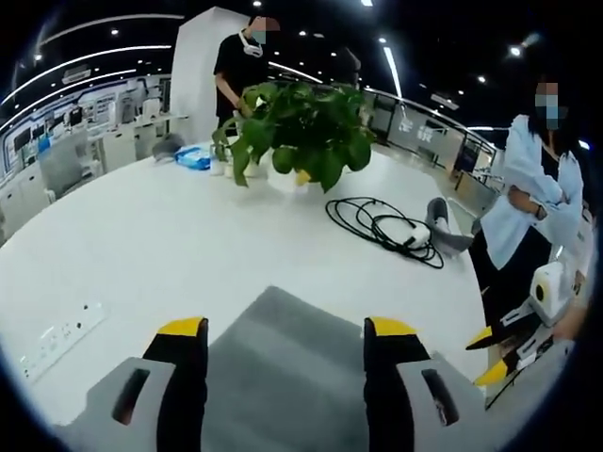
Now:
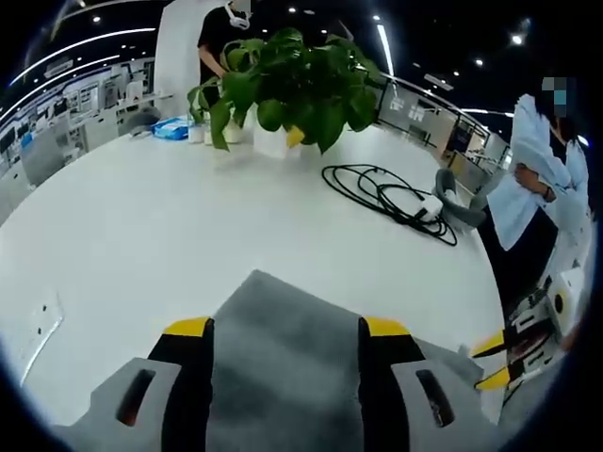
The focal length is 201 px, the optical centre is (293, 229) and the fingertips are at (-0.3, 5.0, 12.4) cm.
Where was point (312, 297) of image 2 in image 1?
[319, 309]
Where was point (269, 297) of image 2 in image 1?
[283, 308]
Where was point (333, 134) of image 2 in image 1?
[334, 176]
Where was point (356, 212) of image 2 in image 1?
[352, 242]
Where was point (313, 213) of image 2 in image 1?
[316, 242]
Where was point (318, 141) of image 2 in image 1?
[322, 182]
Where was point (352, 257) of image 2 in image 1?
[345, 278]
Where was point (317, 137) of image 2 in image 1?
[321, 179]
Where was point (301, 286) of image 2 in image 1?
[308, 301]
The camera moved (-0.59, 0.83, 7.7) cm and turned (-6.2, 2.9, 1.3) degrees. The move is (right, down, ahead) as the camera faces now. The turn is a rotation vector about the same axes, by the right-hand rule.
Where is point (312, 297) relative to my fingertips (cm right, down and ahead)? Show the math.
In image 1: (319, 309)
Lens distortion: too large to triangulate
Depth ~ 18.9 cm
Right of the camera ~ 1.9 cm
Down from the camera ~ 6.7 cm
From the fingertips = (right, down, depth) - fingertips = (1.9, 6.7, 18.9) - (-0.3, 5.0, 12.4) = (2.2, 1.7, 6.5) cm
Would closing now pinch that exact spot? no
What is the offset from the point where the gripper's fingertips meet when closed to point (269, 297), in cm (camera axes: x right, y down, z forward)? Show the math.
In image 1: (283, 308)
Lens distortion: too large to triangulate
Depth ~ 18.2 cm
Right of the camera ~ -2.2 cm
Down from the camera ~ 6.4 cm
From the fingertips = (right, down, depth) - fingertips = (-2.2, 6.4, 18.2) - (-0.3, 5.0, 12.4) = (-1.9, 1.4, 5.8) cm
Would closing now pinch that exact spot? no
